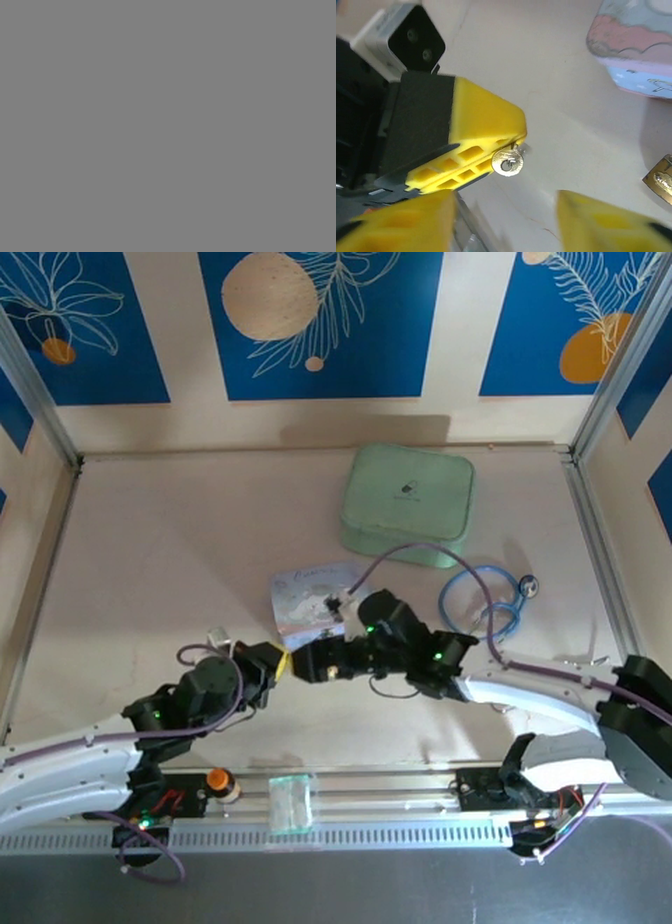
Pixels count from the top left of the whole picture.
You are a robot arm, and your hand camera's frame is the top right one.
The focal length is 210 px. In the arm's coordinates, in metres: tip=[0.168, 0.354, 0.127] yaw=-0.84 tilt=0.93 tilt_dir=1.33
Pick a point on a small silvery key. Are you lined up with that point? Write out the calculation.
Small silvery key: pixel (509, 161)
Spot straight below the gripper: (583, 190)
Gap right in the image ≈ 0.000 m
Gap up in the image ≈ 0.018 m
Image right, in the arm's axes = (cos(yaw), sin(yaw)) = (cos(-0.84), sin(-0.84)) = (0.667, -0.745)
Image up, in the arm's axes = (-sin(yaw), cos(yaw)) = (0.745, 0.667)
Move = gap right * image right + gap up * image up = 0.000 * (0.667, -0.745) + 0.018 * (0.745, 0.667) = (0.013, 0.012) m
Target = tip + move = (0.168, 0.354) + (0.013, 0.012) = (0.181, 0.366) m
Distance to move = sqrt(0.013^2 + 0.012^2) = 0.018 m
Lined up (within 0.02 m)? 0.018 < 0.02, so yes
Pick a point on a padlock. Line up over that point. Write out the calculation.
Padlock: pixel (661, 179)
Spot straight below the gripper: (583, 190)
Gap right in the image ≈ 0.058 m
Gap up in the image ≈ 0.010 m
Image right, in the arm's axes = (cos(yaw), sin(yaw)) = (cos(-0.84), sin(-0.84)) = (0.667, -0.745)
Image up, in the arm's axes = (-sin(yaw), cos(yaw)) = (0.745, 0.667)
Move = gap right * image right + gap up * image up = 0.058 * (0.667, -0.745) + 0.010 * (0.745, 0.667) = (0.046, -0.037) m
Target = tip + move = (0.168, 0.354) + (0.046, -0.037) = (0.214, 0.317) m
Distance to move = sqrt(0.046^2 + (-0.037)^2) = 0.059 m
Lined up before moving (within 0.02 m)? 0.059 >= 0.02, so no
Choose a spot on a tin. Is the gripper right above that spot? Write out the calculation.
Tin: pixel (635, 37)
Spot straight below the gripper: (583, 190)
Gap right in the image ≈ 0.058 m
Gap up in the image ≈ 0.085 m
Image right, in the arm's axes = (cos(yaw), sin(yaw)) = (cos(-0.84), sin(-0.84)) = (0.667, -0.745)
Image up, in the arm's axes = (-sin(yaw), cos(yaw)) = (0.745, 0.667)
Move = gap right * image right + gap up * image up = 0.058 * (0.667, -0.745) + 0.085 * (0.745, 0.667) = (0.102, 0.013) m
Target = tip + move = (0.168, 0.354) + (0.102, 0.013) = (0.270, 0.367) m
Distance to move = sqrt(0.102^2 + 0.013^2) = 0.103 m
Lined up (within 0.02 m)? 0.103 >= 0.02, so no
